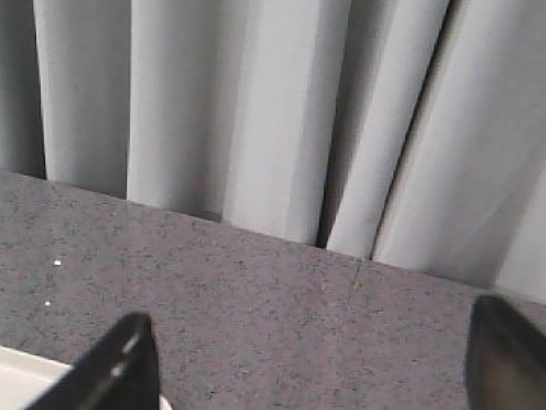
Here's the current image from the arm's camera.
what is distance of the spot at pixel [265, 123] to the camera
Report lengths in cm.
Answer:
63.7 centimetres
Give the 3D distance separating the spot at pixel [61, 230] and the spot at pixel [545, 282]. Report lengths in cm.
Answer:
43.8 centimetres
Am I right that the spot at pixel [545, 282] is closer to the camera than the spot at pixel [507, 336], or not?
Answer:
No
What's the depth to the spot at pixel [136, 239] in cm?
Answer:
67.3 centimetres
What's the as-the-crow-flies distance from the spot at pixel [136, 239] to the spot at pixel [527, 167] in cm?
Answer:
34.7 centimetres
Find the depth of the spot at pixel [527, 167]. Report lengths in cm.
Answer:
62.8 centimetres
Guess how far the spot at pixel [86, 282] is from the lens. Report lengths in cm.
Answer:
62.3 centimetres
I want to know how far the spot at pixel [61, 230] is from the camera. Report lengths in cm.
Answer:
67.3 centimetres
